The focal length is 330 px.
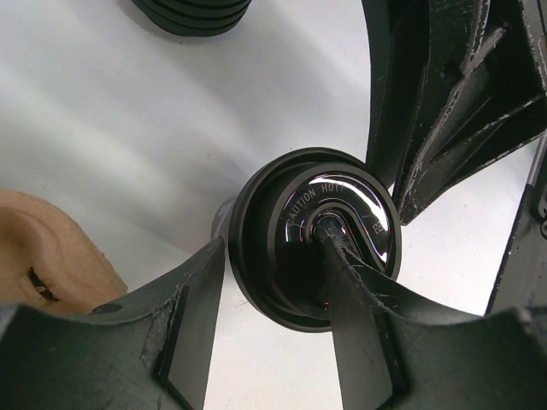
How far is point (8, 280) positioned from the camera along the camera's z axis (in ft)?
0.538

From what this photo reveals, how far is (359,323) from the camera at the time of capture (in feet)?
0.286

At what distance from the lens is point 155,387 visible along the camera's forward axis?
0.227ft

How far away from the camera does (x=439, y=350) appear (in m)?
0.049

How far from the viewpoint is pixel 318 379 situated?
0.263 meters

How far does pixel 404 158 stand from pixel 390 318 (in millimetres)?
111

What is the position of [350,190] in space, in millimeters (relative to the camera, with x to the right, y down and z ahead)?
(34, -8, 154)

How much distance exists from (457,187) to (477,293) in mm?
117

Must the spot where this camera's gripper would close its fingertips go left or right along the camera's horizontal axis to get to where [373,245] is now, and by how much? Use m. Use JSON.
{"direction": "right", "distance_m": 0.047}

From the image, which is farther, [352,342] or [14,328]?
[352,342]

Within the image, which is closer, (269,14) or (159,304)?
(159,304)

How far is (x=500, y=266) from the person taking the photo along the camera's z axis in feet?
1.246

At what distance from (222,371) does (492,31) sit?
238 mm

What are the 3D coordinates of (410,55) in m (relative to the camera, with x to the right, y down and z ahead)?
(0.058, -0.066, 0.144)

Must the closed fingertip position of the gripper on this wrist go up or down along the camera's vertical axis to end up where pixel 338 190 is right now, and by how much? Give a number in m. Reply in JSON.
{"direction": "up", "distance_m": 0.026}

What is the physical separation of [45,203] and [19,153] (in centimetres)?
7.5

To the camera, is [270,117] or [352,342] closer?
[352,342]

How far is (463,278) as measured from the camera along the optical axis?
0.350 meters

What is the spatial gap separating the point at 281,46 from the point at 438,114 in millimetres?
171

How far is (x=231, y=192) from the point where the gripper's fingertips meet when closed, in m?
0.101

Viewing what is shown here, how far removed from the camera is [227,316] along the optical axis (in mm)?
234

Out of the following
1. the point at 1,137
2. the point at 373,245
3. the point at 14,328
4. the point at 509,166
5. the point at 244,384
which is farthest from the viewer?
the point at 509,166

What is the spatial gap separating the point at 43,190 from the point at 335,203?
0.547 feet

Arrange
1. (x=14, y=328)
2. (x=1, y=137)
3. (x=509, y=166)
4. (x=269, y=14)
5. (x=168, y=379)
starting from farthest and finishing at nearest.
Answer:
(x=509, y=166), (x=269, y=14), (x=1, y=137), (x=168, y=379), (x=14, y=328)

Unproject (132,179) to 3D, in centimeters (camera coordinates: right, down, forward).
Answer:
(-9.2, -1.8, 21.3)

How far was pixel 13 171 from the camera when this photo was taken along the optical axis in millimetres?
185

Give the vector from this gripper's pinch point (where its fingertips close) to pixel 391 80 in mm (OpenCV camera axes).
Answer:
(55, -76, 4)
